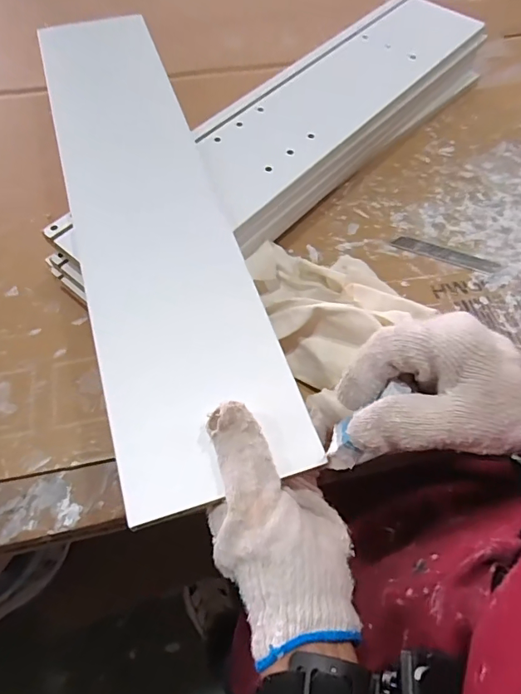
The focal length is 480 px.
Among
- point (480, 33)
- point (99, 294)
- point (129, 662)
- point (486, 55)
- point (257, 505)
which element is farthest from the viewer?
point (129, 662)

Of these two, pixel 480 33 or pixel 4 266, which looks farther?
pixel 480 33

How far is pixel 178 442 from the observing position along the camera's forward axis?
292mm

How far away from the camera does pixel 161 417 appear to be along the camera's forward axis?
11.86 inches

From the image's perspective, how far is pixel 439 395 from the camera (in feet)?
0.832

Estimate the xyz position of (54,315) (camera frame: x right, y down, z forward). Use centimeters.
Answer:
(-18.2, -2.8, 41.6)

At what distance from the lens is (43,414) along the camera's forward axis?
37.1 cm

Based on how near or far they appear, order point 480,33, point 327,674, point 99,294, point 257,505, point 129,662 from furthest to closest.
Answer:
1. point 129,662
2. point 480,33
3. point 99,294
4. point 257,505
5. point 327,674

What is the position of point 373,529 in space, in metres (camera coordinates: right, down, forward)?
(0.098, 0.158, 0.419)

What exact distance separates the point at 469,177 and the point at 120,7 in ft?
1.984

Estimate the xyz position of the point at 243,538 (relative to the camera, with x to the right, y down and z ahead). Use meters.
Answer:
(-0.009, 0.101, 0.252)

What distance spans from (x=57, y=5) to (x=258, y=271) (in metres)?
0.657

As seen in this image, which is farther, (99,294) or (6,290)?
(6,290)

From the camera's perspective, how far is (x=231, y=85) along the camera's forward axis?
2.007ft

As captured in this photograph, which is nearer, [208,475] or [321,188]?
[208,475]

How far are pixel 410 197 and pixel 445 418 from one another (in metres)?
0.336

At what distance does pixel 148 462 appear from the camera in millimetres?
286

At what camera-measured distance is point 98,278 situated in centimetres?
35.4

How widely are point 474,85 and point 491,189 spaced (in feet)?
0.616

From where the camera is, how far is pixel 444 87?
1.896ft

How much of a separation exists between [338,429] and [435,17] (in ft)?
1.873

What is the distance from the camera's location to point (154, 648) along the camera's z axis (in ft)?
3.160

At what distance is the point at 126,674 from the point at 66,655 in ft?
0.410
